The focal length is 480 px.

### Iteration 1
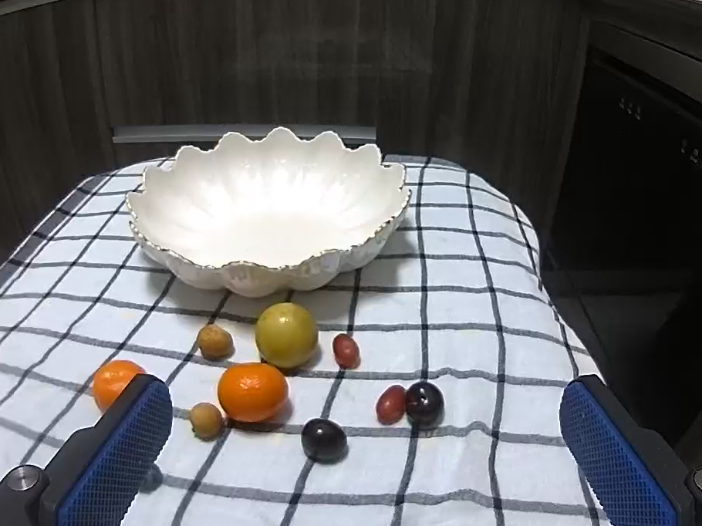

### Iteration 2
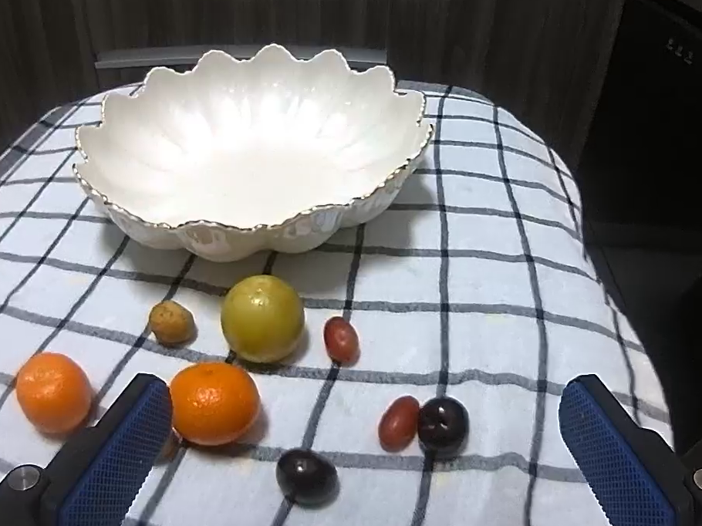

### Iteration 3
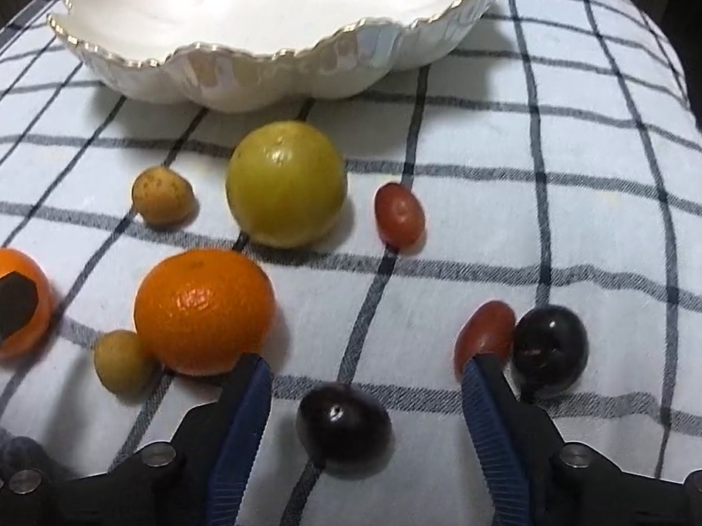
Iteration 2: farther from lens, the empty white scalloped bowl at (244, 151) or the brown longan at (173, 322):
the empty white scalloped bowl
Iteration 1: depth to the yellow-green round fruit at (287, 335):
0.33 m
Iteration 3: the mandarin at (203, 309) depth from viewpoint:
0.13 m
